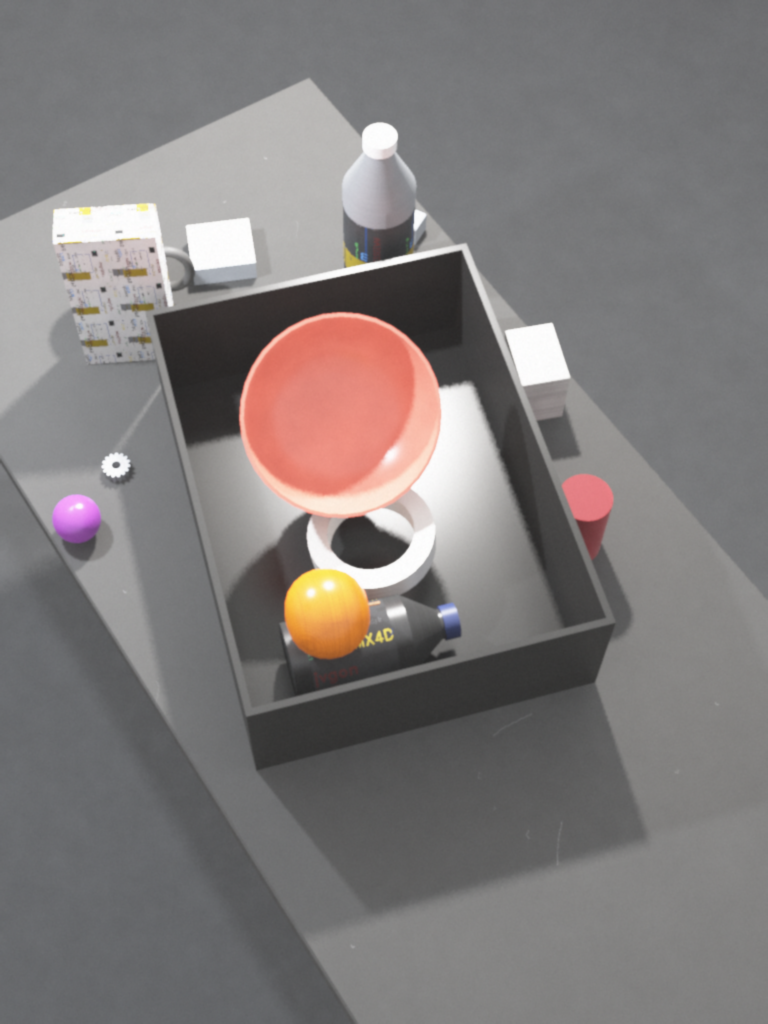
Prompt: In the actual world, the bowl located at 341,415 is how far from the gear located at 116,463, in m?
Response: About 0.23 m apart.

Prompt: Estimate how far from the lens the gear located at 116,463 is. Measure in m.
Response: 1.37 m, roughly.

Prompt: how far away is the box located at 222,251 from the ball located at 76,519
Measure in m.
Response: About 0.33 m.

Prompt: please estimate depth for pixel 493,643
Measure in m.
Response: It's 1.28 m away.

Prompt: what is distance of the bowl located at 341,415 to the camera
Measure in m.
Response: Maybe 1.29 m.

